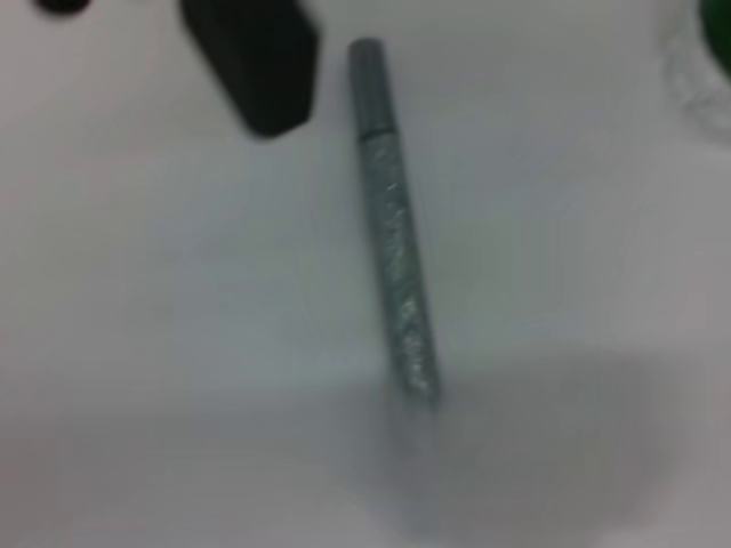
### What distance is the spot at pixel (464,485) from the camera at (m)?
0.207m

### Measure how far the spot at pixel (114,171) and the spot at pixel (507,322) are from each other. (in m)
0.134m

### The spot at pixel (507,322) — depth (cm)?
21.8cm

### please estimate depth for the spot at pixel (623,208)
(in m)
0.227m

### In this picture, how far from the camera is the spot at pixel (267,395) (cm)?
21.0cm

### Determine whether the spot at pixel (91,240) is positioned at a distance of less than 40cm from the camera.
yes

